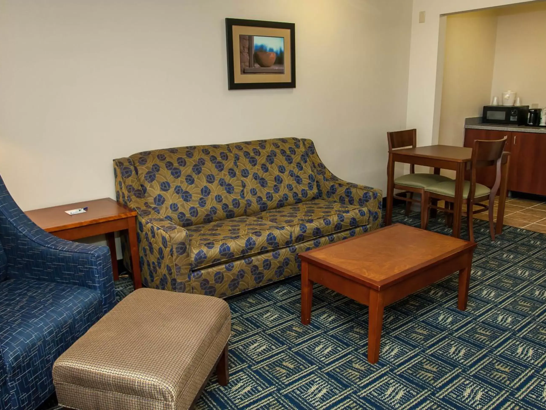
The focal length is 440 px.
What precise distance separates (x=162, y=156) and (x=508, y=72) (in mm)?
4557

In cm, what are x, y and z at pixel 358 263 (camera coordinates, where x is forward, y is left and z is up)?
(232, -45, -31)

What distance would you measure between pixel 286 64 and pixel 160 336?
279 cm

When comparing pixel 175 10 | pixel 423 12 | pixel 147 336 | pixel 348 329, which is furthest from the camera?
pixel 423 12

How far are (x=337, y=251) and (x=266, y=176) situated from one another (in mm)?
1175

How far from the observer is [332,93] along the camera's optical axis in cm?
420

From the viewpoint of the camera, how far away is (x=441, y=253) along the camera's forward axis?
2.45 metres

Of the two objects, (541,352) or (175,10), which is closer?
(541,352)

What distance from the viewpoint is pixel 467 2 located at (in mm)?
4224

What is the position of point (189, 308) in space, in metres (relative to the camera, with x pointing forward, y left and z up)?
(1.81, 0.35, -0.43)

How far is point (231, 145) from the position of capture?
347 cm

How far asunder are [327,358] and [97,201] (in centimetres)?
185

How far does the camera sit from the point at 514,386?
1.98 meters

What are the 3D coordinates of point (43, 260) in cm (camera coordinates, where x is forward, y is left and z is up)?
(209, 111, -27)

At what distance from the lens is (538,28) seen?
16.8 feet

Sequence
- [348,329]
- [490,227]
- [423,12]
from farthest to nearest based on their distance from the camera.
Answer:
[423,12] → [490,227] → [348,329]

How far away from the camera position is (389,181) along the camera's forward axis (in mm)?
4144

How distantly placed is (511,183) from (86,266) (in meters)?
4.82

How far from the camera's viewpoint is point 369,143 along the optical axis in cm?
463

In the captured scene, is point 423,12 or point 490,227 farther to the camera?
point 423,12

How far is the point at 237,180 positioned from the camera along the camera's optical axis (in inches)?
131

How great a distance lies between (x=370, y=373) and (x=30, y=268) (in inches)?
67.8
